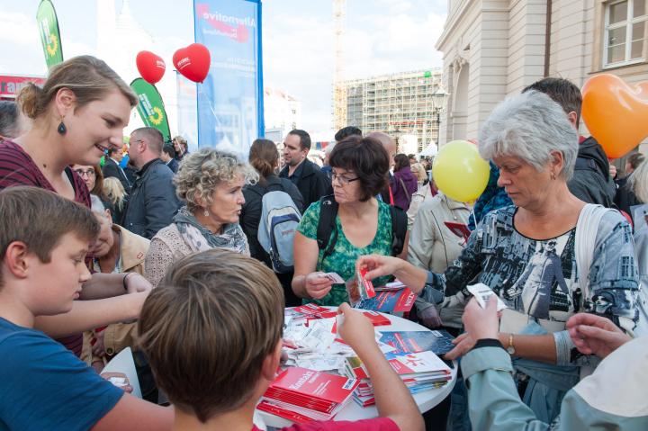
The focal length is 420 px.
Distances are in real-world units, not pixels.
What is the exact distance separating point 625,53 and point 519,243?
51.2ft

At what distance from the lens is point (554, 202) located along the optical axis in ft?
6.06

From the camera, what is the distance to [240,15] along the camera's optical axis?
601cm

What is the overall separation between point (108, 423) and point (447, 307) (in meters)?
1.86

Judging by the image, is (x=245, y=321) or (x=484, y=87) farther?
(x=484, y=87)

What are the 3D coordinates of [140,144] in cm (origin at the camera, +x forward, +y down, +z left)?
(476, -81, 208)

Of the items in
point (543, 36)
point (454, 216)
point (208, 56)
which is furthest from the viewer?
point (543, 36)

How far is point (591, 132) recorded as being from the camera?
3.29 metres

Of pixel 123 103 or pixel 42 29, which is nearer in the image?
pixel 123 103

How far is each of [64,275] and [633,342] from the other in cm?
155

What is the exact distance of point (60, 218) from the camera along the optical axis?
1.27 metres

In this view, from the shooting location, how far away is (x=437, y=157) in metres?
3.32

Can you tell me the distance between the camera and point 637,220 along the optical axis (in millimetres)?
2195

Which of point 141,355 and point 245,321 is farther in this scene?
point 141,355

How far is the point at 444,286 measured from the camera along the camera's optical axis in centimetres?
236

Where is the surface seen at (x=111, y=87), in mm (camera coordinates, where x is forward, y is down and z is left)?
(1986, -607, 1011)

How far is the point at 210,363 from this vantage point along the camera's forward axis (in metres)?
0.93

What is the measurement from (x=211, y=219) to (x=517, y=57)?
19514mm

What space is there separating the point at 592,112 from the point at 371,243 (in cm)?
199

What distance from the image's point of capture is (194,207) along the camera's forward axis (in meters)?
2.70

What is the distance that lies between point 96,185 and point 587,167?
3948 millimetres

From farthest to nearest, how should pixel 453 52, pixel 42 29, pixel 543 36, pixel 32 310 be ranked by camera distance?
pixel 453 52 → pixel 543 36 → pixel 42 29 → pixel 32 310

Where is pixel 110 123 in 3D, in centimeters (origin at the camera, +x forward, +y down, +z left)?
(201, -44, 103)
